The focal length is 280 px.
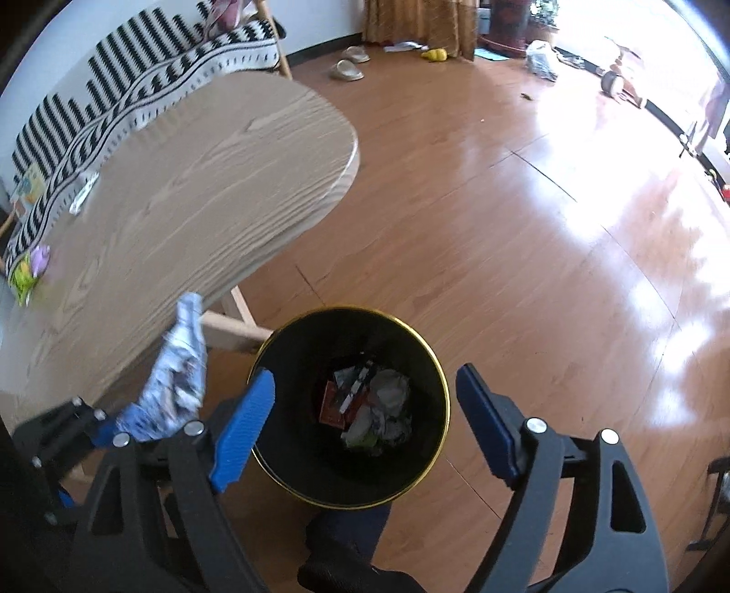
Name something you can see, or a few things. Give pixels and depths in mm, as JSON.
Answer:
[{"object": "wooden floor", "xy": [525, 256], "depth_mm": 615}, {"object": "black bin", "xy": [440, 388], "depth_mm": 292}, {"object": "wooden table", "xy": [183, 205], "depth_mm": 191}, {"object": "trash", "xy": [370, 411], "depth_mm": 459}]

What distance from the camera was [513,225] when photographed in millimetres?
656

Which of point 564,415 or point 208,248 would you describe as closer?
point 208,248

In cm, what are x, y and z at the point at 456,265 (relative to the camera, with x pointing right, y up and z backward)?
(20.8, 7.7, -62.7)

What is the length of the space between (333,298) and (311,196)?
0.47 meters

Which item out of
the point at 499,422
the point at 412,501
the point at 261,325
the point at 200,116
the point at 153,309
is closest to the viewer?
the point at 499,422

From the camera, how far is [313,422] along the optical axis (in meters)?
0.49

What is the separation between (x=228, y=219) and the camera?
0.569ft

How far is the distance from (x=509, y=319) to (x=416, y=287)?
224 millimetres

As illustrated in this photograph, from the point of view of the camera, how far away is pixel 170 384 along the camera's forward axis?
115 millimetres

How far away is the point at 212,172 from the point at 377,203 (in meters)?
0.57

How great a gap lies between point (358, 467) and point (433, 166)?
0.81 m

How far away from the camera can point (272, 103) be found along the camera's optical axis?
0.24 metres

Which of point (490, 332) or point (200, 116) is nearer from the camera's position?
point (200, 116)

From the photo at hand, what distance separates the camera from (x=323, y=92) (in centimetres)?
109.4

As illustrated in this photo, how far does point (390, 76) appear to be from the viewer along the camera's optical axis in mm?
1101

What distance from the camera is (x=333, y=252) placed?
68.1 centimetres

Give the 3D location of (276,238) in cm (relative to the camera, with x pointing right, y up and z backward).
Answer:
(-5.6, 3.7, -16.6)
